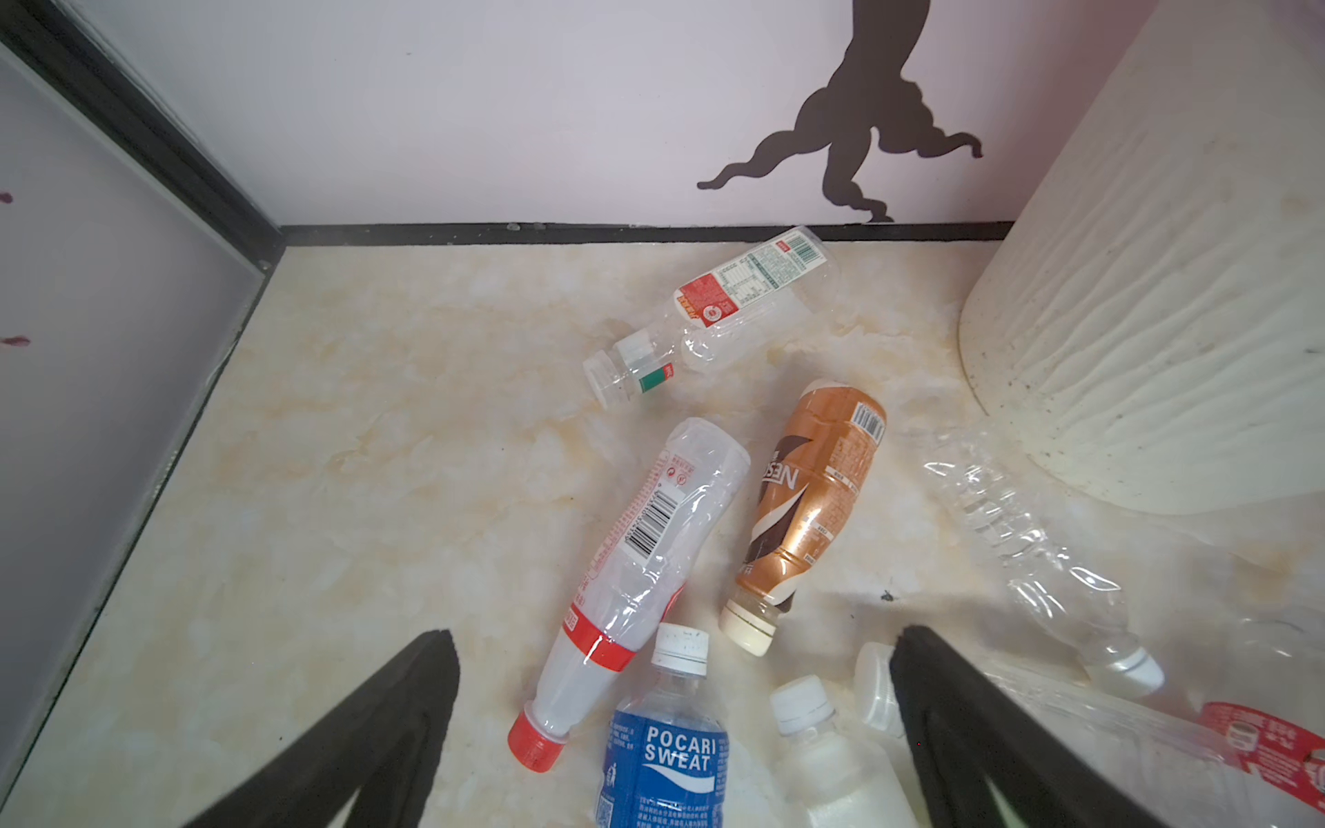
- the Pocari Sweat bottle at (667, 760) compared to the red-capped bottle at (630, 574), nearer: the Pocari Sweat bottle
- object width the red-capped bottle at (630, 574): 2.0 in
